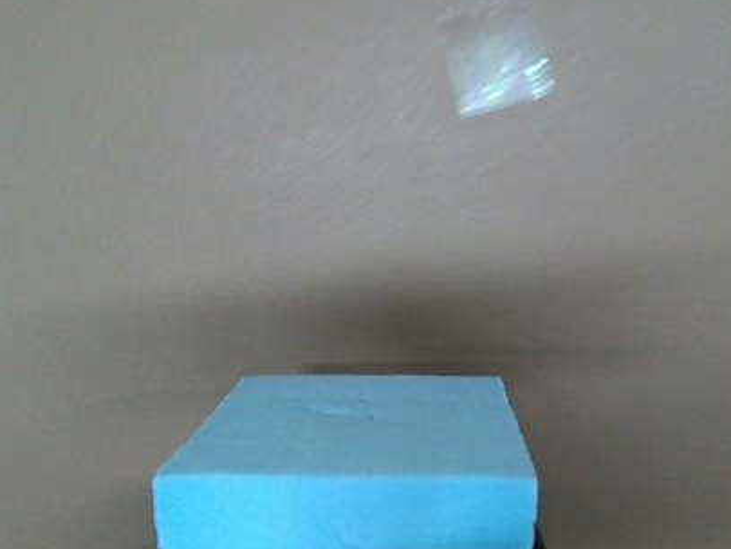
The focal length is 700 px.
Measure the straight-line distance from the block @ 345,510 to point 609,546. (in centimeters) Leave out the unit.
11.7
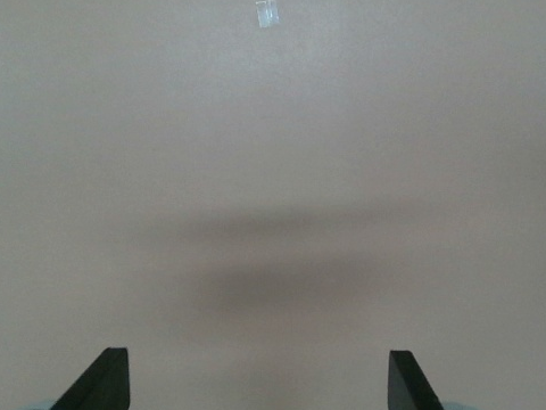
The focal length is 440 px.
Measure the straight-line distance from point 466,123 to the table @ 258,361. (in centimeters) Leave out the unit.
42.9
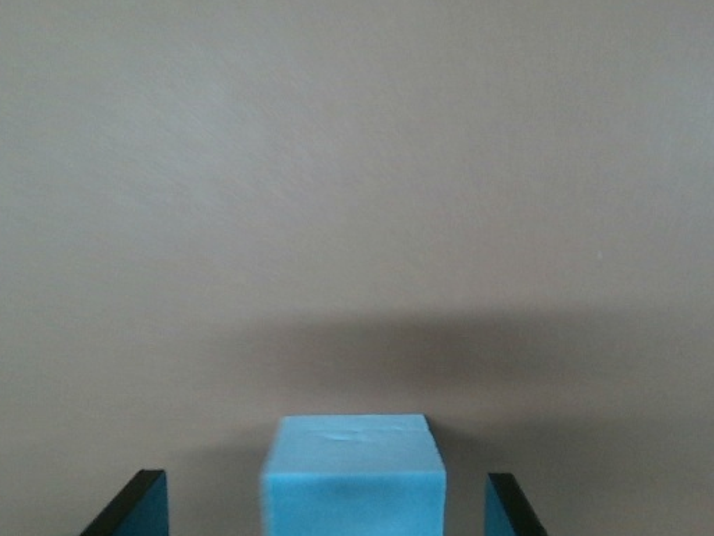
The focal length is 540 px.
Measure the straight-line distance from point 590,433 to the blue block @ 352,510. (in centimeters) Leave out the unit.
12.6
